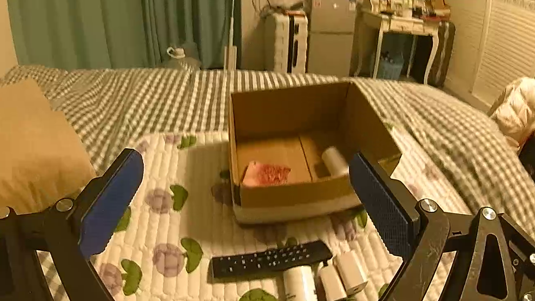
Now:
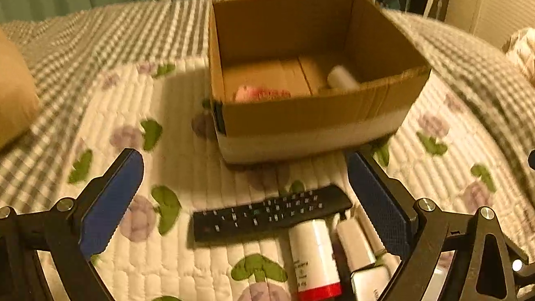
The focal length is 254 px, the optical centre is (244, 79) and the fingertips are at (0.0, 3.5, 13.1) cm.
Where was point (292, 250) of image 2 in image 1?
[285, 287]
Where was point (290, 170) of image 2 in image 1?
[287, 229]
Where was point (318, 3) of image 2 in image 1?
[317, 94]
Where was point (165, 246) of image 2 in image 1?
[190, 280]
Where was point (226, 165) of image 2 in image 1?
[238, 224]
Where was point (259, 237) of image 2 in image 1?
[261, 277]
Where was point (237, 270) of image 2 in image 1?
[243, 299]
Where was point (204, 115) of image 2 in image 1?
[221, 184]
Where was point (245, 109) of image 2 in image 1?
[256, 191]
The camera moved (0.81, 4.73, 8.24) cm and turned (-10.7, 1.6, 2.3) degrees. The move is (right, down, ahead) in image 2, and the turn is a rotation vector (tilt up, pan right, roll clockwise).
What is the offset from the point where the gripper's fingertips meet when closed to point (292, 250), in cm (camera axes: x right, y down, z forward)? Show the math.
Same point in image 1: (285, 287)
Lens distortion: too large to triangulate
Depth by eye ≈ 18.1 cm
Right of the camera ≈ 4.2 cm
Down from the camera ≈ 14.9 cm
From the fingertips = (right, down, depth) - fingertips = (4.2, 14.9, 18.1) - (0.0, 3.5, 13.1) = (4.2, 11.4, 5.0) cm
Would the fingertips close on that exact spot? no
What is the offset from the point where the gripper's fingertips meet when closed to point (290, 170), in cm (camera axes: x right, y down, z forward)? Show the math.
Same point in image 1: (287, 229)
Lens distortion: too large to triangulate
Depth by eye ≈ 25.4 cm
Right of the camera ≈ 5.0 cm
Down from the camera ≈ 9.6 cm
From the fingertips = (right, down, depth) - fingertips = (5.0, 9.6, 25.4) - (0.0, 3.5, 13.1) = (5.0, 6.1, 12.3) cm
Would the fingertips close on that exact spot? no
